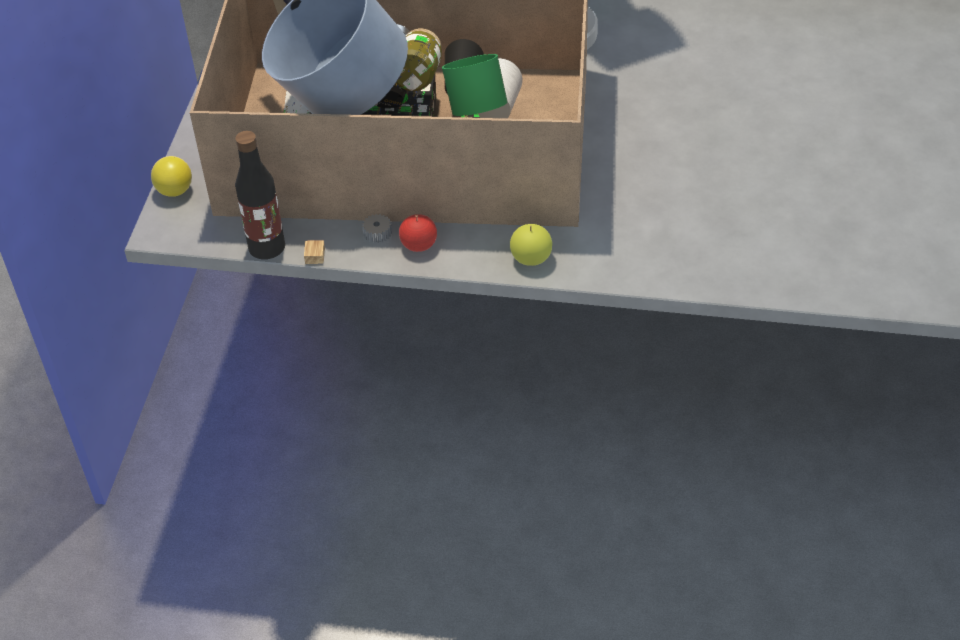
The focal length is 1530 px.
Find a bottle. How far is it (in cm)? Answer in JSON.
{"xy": [258, 201], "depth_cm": 235.7}
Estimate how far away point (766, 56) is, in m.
2.749
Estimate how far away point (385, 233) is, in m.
2.457
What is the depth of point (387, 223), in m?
2.467
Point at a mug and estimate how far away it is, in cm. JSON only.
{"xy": [474, 85], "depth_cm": 238.0}
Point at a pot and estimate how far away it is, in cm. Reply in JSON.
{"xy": [321, 39], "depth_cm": 248.5}
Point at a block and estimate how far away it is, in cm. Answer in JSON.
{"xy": [314, 252], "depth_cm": 243.1}
